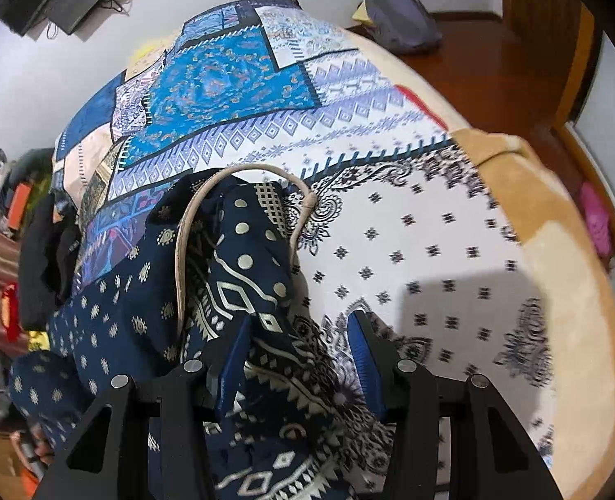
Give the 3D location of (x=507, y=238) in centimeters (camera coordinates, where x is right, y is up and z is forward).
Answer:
(11.1, 0.7, 10.9)

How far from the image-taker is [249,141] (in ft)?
0.71

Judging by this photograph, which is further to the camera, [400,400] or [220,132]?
[220,132]

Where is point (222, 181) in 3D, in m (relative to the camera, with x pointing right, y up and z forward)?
(-0.060, 0.049, 0.169)

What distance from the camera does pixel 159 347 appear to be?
122 mm

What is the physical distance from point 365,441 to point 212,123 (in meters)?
0.30

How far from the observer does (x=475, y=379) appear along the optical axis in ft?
0.21

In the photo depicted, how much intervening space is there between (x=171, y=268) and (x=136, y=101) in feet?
1.66

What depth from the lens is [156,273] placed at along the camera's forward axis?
0.13m

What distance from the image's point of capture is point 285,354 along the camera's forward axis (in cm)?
11.2

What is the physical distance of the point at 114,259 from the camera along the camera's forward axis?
0.672 feet

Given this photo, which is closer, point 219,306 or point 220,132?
point 219,306

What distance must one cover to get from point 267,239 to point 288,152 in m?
0.09

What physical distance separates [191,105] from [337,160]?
272 mm

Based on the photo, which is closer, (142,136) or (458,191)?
(458,191)

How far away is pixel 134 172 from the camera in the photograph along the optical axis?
0.781 ft

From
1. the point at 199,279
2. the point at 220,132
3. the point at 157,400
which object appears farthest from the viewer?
the point at 220,132

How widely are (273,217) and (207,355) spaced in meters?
0.09

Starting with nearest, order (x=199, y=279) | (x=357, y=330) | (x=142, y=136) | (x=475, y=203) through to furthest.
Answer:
1. (x=357, y=330)
2. (x=475, y=203)
3. (x=199, y=279)
4. (x=142, y=136)

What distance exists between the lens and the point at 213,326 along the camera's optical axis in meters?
0.12

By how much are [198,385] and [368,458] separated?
102mm

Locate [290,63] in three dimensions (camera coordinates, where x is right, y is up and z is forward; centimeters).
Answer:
(-2.0, 25.5, 27.8)

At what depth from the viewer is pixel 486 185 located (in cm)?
12.7
